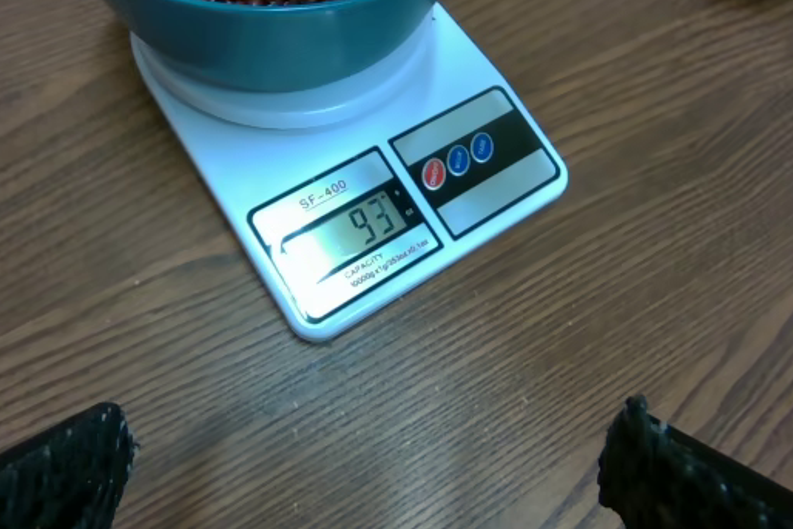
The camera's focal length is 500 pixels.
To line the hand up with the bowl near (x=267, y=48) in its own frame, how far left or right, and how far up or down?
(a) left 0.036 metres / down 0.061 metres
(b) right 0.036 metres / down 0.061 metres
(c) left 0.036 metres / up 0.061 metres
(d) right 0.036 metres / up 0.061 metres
c
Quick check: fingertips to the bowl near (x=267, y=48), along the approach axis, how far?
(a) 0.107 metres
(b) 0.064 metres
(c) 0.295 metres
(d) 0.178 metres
a
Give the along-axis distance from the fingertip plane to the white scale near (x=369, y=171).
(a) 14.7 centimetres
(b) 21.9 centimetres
a
